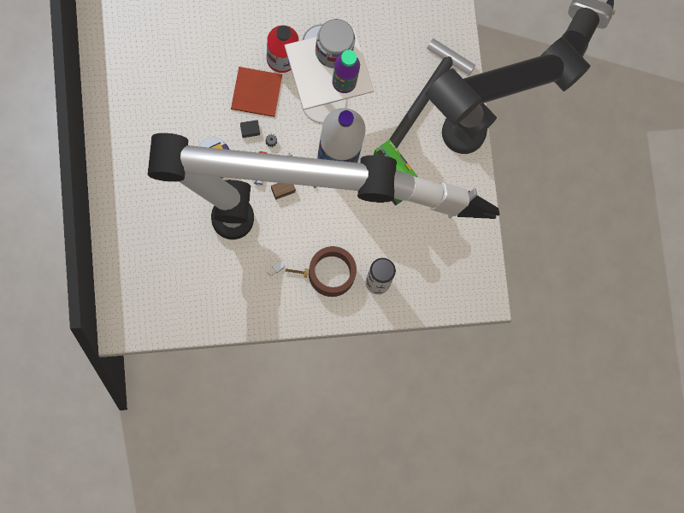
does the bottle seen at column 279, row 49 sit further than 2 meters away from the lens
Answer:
yep
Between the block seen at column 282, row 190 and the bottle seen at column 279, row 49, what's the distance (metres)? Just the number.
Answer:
0.30
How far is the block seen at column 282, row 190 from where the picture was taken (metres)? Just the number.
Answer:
3.53
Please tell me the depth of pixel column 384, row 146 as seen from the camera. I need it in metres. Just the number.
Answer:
3.42
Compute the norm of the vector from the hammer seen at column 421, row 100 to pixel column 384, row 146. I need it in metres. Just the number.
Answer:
0.22
